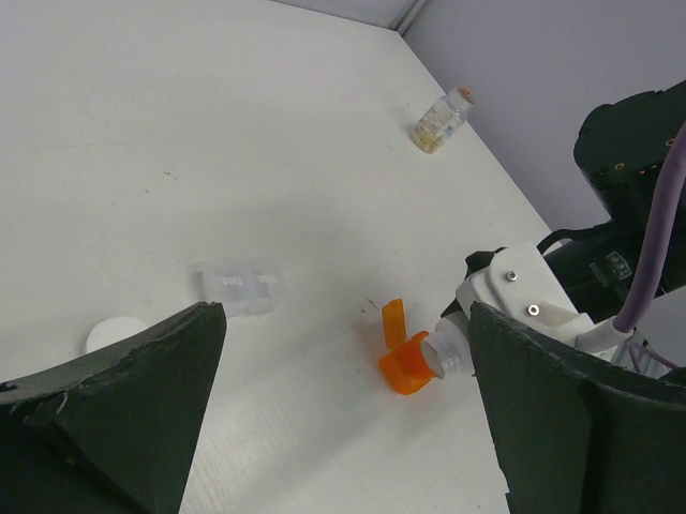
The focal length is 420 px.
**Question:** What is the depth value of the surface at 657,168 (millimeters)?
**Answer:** In this image, the depth of the surface at 657,168 is roughly 201 mm.

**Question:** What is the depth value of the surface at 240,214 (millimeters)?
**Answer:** In this image, the depth of the surface at 240,214 is roughly 374 mm.

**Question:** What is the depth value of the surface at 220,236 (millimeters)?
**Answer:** In this image, the depth of the surface at 220,236 is roughly 350 mm.

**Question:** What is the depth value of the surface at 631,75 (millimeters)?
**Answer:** In this image, the depth of the surface at 631,75 is roughly 647 mm.

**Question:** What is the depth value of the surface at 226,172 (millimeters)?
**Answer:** In this image, the depth of the surface at 226,172 is roughly 390 mm.

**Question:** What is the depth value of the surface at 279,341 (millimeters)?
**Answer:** In this image, the depth of the surface at 279,341 is roughly 329 mm.

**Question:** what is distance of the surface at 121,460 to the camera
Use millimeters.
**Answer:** The surface at 121,460 is at a depth of 84 mm.

